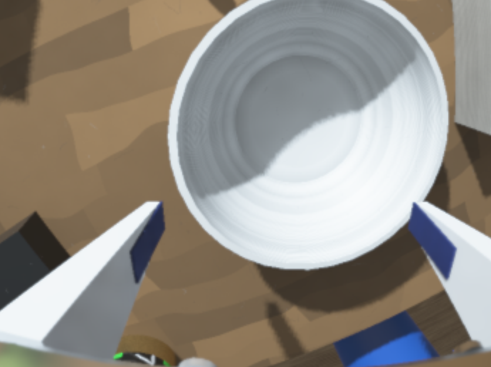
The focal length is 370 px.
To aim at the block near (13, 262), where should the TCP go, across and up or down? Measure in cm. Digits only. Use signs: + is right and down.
-13.1, 3.9

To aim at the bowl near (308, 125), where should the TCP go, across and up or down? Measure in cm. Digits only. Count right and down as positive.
1.3, -1.8

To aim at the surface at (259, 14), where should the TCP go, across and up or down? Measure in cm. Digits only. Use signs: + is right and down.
-1.0, -6.6

